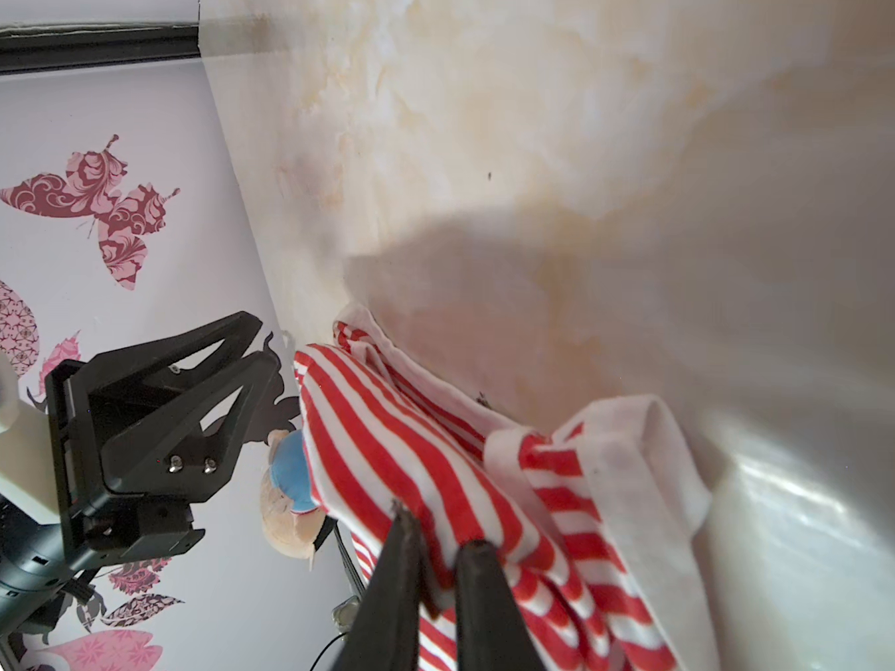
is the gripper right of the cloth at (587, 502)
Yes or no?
no
